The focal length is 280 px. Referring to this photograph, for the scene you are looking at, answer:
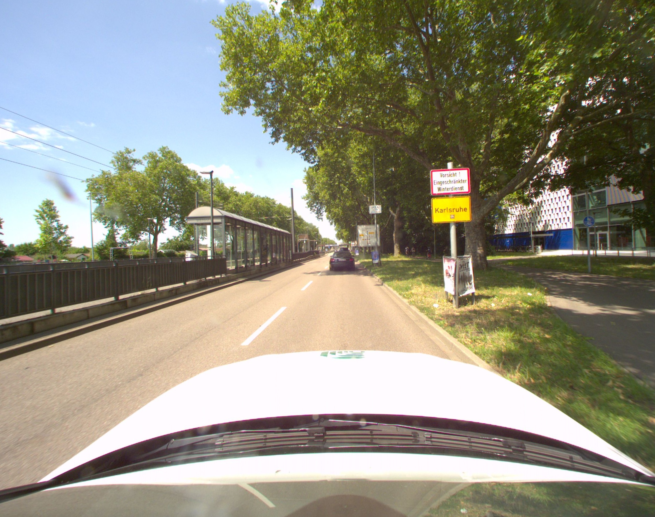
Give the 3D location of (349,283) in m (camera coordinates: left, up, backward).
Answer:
(-1.06, -1.14, -13.25)

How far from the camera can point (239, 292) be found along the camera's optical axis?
1088cm

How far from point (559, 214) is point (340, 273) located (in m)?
38.5

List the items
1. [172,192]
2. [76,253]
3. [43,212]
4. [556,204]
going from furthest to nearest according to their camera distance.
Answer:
1. [76,253]
2. [172,192]
3. [556,204]
4. [43,212]

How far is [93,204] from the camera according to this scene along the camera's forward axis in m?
41.9

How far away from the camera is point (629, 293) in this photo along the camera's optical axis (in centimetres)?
817

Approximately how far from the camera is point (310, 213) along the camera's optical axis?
5069 cm

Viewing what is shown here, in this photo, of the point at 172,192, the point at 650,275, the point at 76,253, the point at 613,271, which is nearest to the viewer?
the point at 650,275

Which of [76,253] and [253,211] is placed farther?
[76,253]

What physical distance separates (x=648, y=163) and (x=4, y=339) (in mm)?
29799

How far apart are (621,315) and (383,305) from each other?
16.7 ft

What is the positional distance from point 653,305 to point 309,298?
9.00m

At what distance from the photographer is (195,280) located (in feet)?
34.4

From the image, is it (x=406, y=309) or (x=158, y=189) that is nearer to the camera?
(x=406, y=309)

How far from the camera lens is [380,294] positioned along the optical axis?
9683 millimetres

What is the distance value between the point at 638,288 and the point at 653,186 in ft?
43.1

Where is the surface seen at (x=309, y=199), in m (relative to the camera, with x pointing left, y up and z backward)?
(3.13, 10.61, -49.63)

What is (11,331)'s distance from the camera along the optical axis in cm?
475

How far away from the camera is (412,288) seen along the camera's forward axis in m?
9.80

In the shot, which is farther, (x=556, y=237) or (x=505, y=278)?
(x=556, y=237)

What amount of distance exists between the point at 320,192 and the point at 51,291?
4019cm

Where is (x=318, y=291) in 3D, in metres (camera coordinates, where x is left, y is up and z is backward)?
(0.32, -1.25, -10.67)

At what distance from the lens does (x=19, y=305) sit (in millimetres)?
4971
